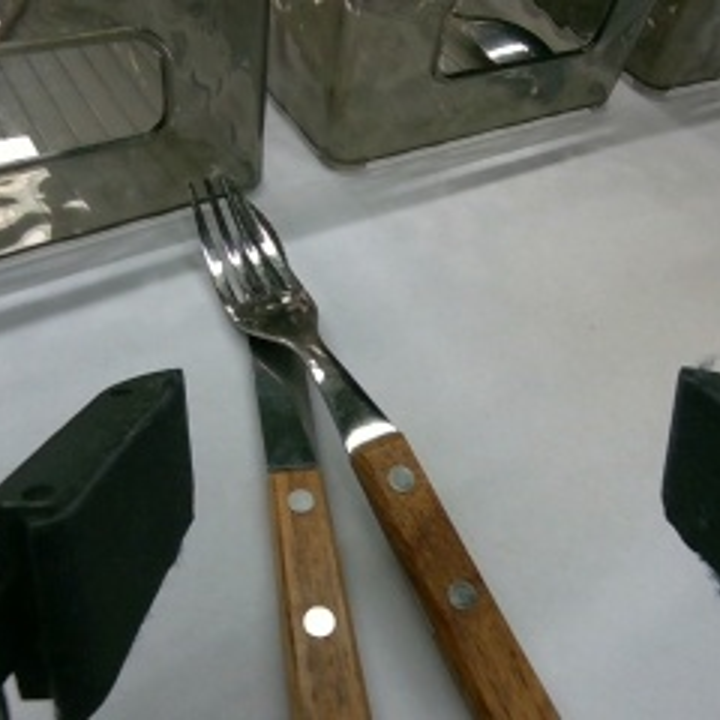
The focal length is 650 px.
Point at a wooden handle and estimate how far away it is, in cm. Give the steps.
Position in the image: (499, 682)
Endpoints: (421, 602), (476, 571)
Apparent span = sqrt((476 - 421)^2 + (602 - 571)^2) = 63 px
Real span ≈ 1.3 cm
Distance from the camera = focal length * real span / apparent span = 650 * 1.3 / 63 = 13.4 cm
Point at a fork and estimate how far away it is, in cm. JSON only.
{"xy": [268, 307], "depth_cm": 18.9}
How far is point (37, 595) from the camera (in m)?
0.063
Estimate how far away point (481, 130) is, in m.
0.262
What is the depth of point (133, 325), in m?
0.182
